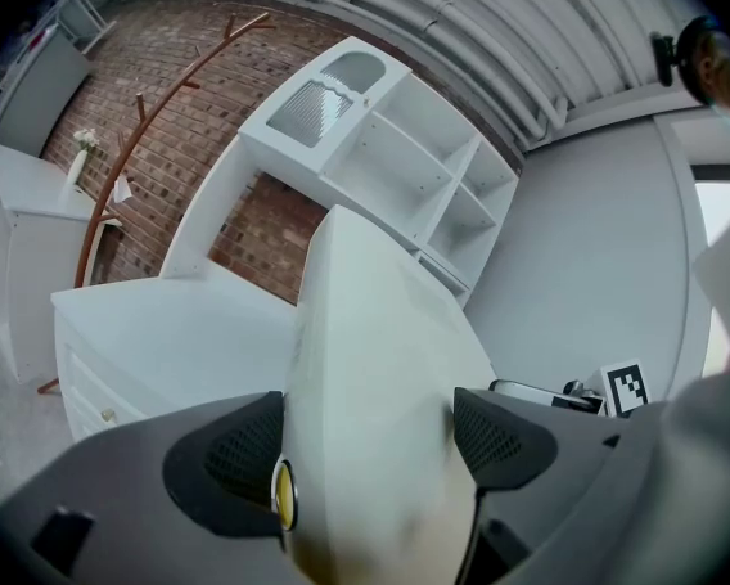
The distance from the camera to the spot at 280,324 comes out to 0.764 m.
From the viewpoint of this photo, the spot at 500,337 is 0.847 m away.
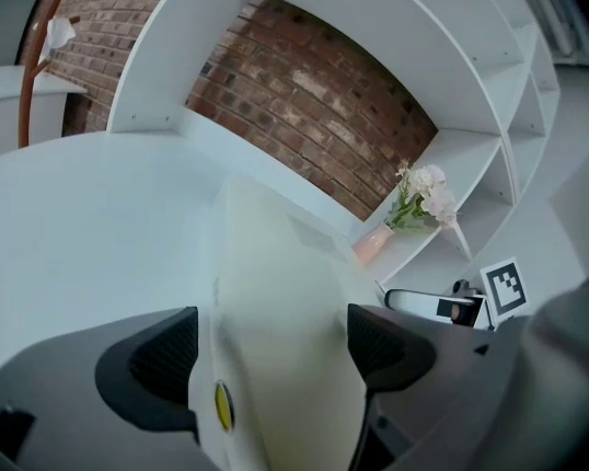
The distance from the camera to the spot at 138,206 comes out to 0.142 m.
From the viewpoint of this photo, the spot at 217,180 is 0.311 m away.
